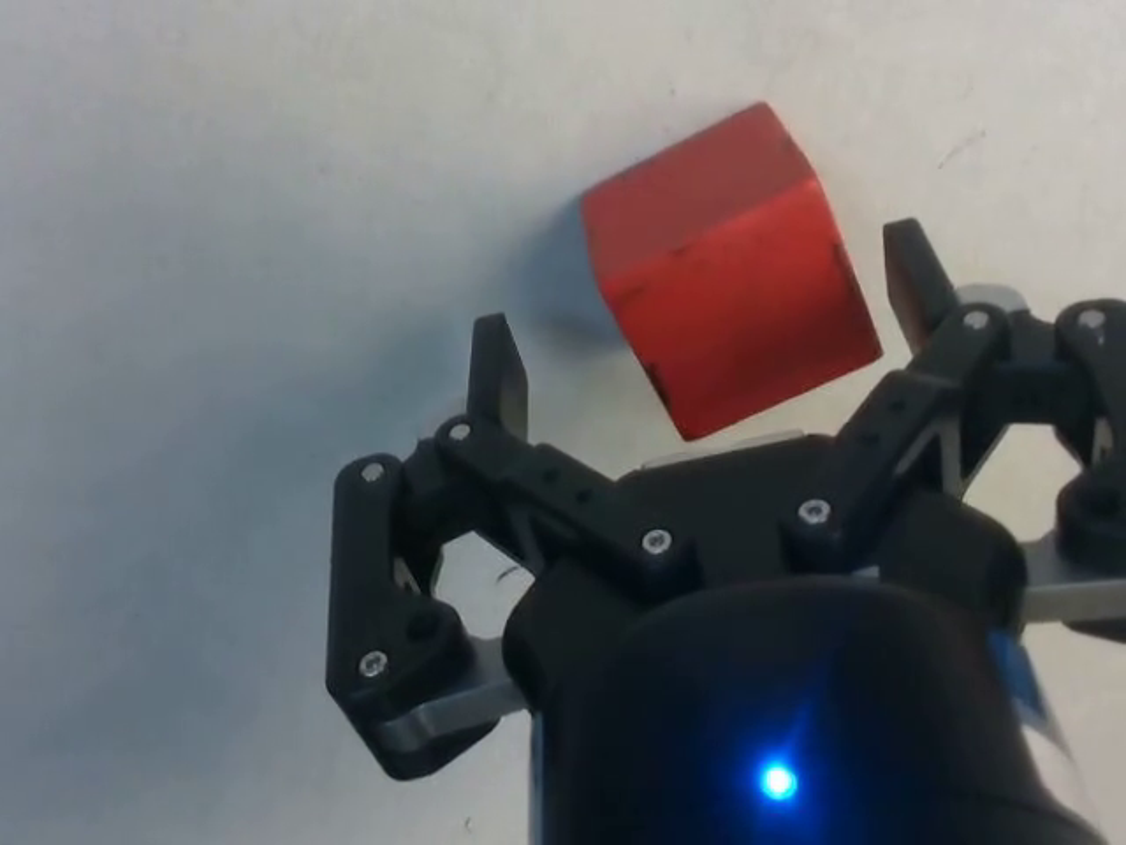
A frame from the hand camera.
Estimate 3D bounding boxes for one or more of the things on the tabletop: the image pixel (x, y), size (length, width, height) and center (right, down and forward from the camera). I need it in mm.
1. red cube: [720, 259]; [49, 48, 52]; [38, -37, 252] mm

